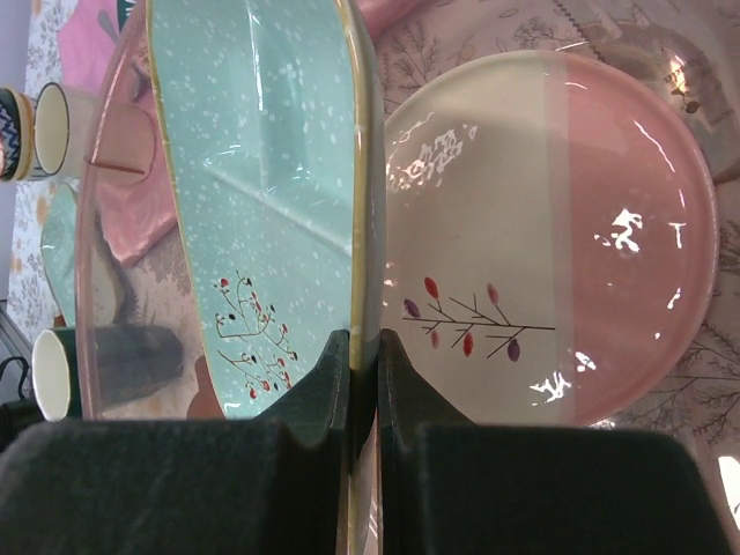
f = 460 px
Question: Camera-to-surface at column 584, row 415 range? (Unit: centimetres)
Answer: Maybe 23.7 cm.

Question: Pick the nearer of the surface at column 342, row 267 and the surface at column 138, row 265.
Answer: The surface at column 342, row 267.

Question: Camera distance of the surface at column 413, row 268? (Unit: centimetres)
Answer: Roughly 30.0 cm from the viewpoint.

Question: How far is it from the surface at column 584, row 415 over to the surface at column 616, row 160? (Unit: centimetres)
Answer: It comes to 13.2 cm.

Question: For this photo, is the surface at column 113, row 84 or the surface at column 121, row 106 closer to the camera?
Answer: The surface at column 113, row 84 is nearer.

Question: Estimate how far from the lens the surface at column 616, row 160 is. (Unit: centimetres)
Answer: About 22.7 cm.

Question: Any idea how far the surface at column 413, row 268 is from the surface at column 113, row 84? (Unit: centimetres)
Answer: Best guess: 19.3 cm.

